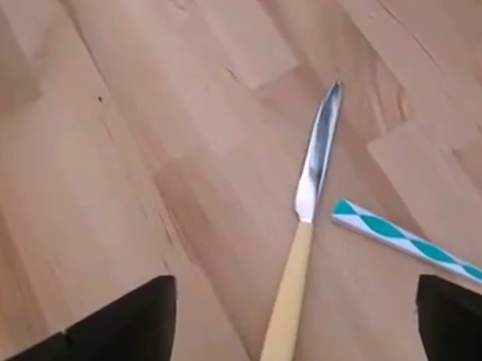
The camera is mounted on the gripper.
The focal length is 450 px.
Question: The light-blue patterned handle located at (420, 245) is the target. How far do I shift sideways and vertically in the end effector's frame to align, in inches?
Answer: It's 4 inches right and 2 inches down.

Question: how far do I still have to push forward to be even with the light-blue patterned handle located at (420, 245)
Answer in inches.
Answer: 7 inches from the fingertips.

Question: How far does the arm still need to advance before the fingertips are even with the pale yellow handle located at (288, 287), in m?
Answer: I'd say 0.16 metres.

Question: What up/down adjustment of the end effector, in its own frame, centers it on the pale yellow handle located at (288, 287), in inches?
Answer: The gripper should go 3 inches down.

